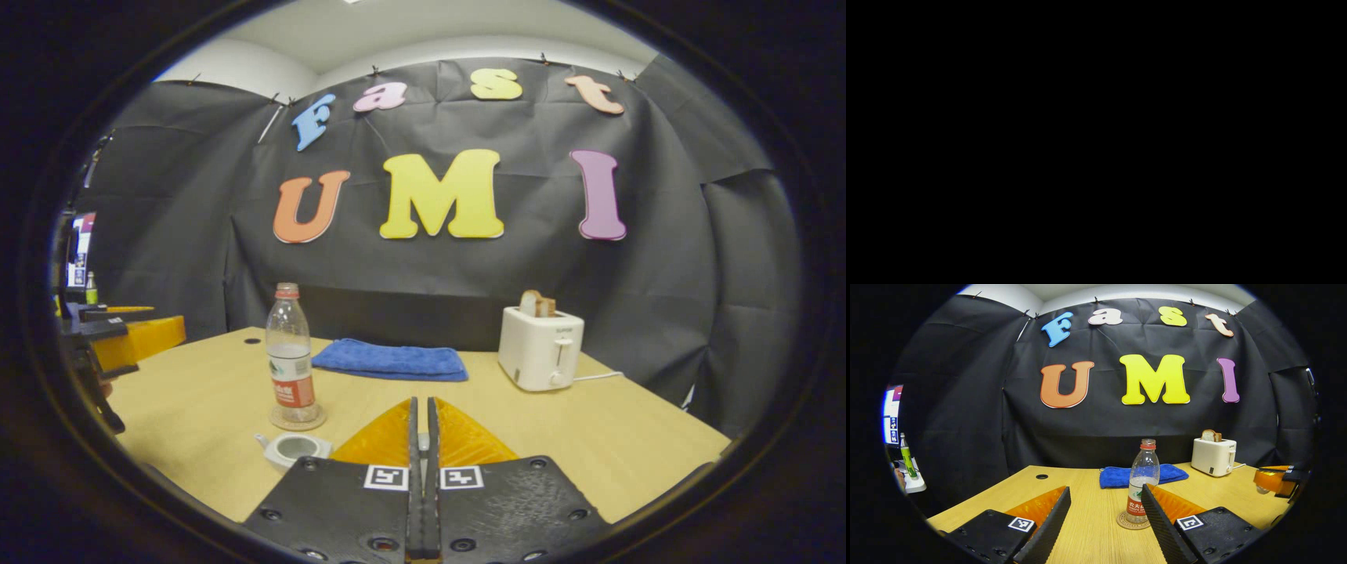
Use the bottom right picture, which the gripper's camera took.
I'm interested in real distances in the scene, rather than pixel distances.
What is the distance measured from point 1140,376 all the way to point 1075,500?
24.57 inches

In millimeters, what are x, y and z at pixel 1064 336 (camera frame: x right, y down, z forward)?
(-225, -616, 728)

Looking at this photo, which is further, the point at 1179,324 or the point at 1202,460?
the point at 1179,324

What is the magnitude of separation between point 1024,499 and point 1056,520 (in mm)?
348

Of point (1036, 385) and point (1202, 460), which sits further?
point (1036, 385)

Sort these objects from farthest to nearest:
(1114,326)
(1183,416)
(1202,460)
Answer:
(1114,326) > (1183,416) > (1202,460)

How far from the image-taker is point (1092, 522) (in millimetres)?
258

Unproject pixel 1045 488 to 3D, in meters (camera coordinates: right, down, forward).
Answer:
(-0.181, 0.246, 0.429)

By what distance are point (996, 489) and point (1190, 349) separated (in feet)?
3.757

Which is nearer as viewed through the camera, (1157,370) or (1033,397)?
(1157,370)

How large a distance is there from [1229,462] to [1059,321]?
131.4 cm

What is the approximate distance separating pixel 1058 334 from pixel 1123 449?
0.867 m

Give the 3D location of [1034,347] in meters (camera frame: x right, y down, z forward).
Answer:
(-0.415, -0.542, 0.735)

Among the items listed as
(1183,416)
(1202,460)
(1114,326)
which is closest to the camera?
(1202,460)

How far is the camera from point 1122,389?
0.648 meters

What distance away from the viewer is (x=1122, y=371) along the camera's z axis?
0.652 meters

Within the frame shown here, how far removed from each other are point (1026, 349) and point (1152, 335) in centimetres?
75.9

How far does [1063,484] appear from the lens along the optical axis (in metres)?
0.465

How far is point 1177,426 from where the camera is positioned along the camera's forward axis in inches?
23.62

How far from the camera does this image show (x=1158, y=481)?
24.2cm

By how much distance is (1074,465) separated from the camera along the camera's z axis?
26.73 inches

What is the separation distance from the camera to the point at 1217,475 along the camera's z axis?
1.282 ft

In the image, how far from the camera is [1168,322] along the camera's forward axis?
2.005 ft
